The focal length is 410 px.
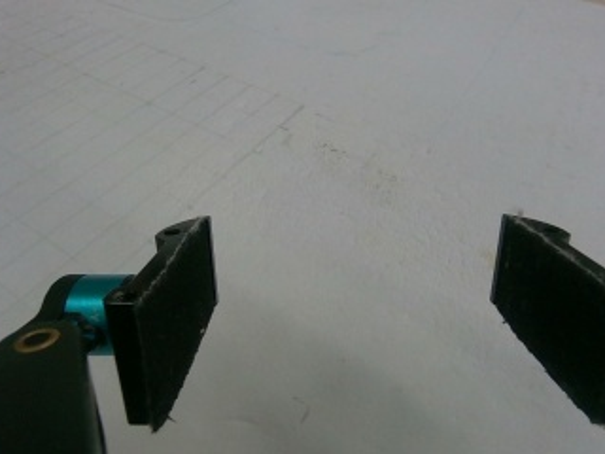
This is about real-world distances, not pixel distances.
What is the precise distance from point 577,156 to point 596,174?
15 mm

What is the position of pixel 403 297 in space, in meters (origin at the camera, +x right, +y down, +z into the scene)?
(0.039, 0.027, 0.158)

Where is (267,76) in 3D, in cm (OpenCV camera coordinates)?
(-2.2, -9.5, 26.1)

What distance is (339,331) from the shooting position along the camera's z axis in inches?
5.89

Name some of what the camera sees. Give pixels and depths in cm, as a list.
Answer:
- bare gridded mat [290,142]: 21.9 cm

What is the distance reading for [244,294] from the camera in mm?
160

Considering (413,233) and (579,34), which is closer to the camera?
(413,233)

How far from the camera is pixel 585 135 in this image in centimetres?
22.2

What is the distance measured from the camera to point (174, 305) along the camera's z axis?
0.079 meters

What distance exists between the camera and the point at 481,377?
0.454 feet

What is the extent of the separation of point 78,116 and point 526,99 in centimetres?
26.3

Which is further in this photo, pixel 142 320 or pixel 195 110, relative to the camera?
pixel 195 110

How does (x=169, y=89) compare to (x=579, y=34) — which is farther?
(x=579, y=34)

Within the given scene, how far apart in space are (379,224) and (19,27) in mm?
311

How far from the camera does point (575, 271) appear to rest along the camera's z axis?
0.240 ft

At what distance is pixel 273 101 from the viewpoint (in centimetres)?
24.4

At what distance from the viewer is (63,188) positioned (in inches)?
7.79
